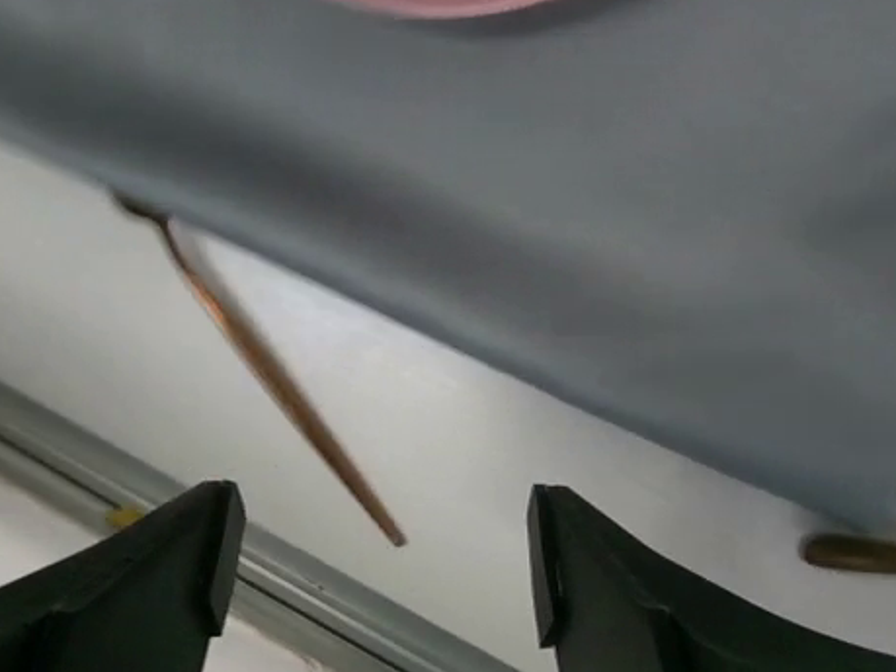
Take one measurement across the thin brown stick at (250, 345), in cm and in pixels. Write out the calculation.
Physical span ≈ 16.8 cm
Edge pixels: (138, 202), (405, 543)
Span in the image = sqrt((405 - 138)^2 + (543 - 202)^2) = 433 px
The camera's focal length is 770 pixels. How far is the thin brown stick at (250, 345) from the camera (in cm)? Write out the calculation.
Depth = focal length * physical span / span in the image = 770 * 16.8 / 433 = 29.9 cm
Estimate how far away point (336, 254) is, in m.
0.271
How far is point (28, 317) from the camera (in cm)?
32.9
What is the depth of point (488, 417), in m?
0.276
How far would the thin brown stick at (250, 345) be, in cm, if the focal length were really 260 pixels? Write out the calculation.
Depth = focal length * physical span / span in the image = 260 * 16.8 / 433 = 10.1 cm
